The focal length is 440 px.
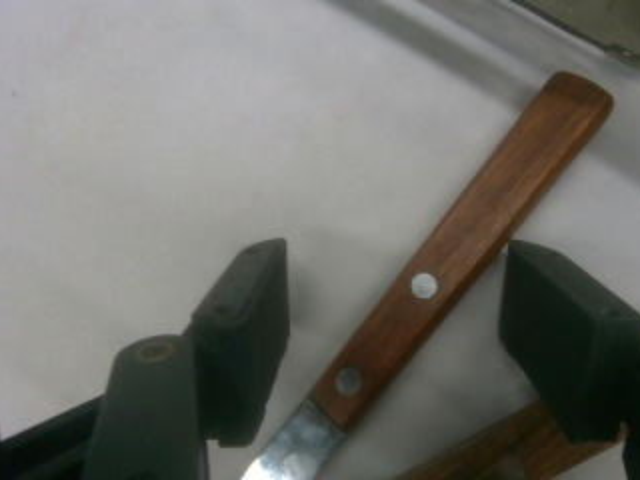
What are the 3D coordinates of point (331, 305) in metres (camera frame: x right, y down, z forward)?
(0.003, 0.017, 0.112)

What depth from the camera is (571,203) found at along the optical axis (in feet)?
0.341

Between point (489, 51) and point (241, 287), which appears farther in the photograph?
point (489, 51)

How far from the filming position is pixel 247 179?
4.62 inches

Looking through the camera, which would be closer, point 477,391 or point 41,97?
point 477,391

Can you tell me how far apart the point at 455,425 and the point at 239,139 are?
9.2 centimetres

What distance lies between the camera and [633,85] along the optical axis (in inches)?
4.06

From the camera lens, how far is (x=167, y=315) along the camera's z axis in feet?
0.388

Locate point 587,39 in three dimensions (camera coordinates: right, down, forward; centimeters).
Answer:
(6.6, -5.0, 10.2)

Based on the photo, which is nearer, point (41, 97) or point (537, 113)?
point (537, 113)

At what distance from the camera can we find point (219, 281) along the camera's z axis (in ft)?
0.253

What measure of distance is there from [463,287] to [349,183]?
3.9cm

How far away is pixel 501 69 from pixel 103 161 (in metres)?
0.110

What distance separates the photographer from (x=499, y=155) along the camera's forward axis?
0.321 feet

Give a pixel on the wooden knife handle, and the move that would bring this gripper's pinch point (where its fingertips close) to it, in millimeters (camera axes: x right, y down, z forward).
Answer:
(479,231), offset (18, -9, -15)

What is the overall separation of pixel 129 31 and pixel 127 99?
0.064 ft

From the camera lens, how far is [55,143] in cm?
12.7

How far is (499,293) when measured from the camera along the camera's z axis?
0.344 feet
